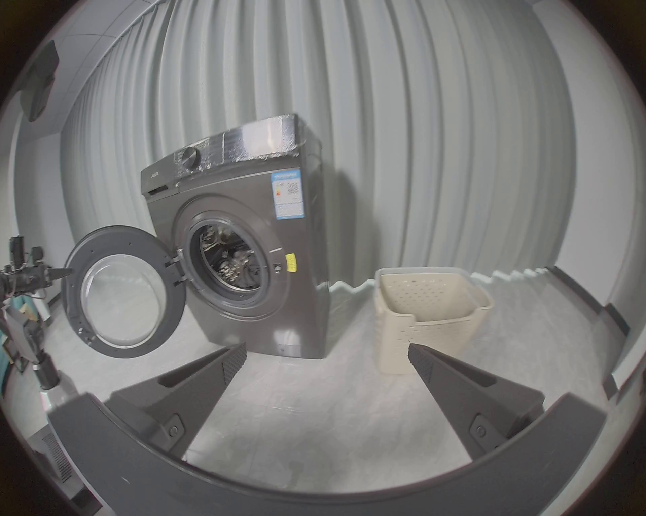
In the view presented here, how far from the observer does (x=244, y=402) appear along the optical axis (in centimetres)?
50.4

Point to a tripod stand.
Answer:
[27, 323]

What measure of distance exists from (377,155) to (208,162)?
2.591 ft

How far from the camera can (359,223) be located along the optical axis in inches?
36.76

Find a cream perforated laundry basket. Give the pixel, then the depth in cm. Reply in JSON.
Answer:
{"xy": [431, 309], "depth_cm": 69.0}

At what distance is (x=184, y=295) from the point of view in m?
0.531

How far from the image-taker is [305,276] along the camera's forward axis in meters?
0.482

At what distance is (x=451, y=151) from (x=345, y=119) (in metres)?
0.595

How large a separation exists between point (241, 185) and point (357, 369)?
753 millimetres

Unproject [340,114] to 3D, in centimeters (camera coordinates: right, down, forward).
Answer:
(8.5, -70.7, 71.1)

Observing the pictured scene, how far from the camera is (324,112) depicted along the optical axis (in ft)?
2.328

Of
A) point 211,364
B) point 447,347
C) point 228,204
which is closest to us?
point 211,364

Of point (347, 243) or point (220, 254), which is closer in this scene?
point (220, 254)

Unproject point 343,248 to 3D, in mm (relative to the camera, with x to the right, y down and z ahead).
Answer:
(119, -53, 1020)

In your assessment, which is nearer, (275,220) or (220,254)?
(275,220)

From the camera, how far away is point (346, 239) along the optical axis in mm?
988

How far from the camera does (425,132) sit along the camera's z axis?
2.282 feet

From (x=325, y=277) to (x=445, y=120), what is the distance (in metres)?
1.028

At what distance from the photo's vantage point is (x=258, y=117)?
0.745 m

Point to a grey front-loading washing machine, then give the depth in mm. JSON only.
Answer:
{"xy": [236, 222], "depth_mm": 440}
